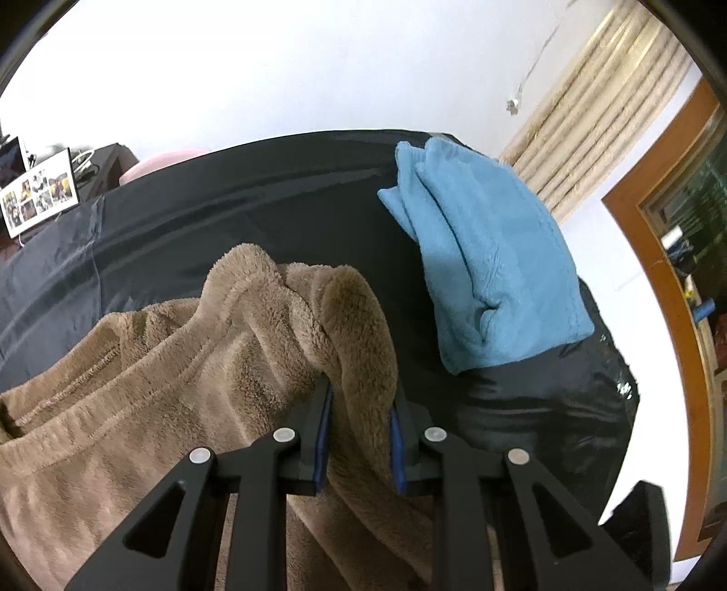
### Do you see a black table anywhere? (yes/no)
yes

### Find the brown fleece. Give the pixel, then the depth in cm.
217,364, 14.8cm

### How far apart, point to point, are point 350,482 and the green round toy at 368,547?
green round toy not found

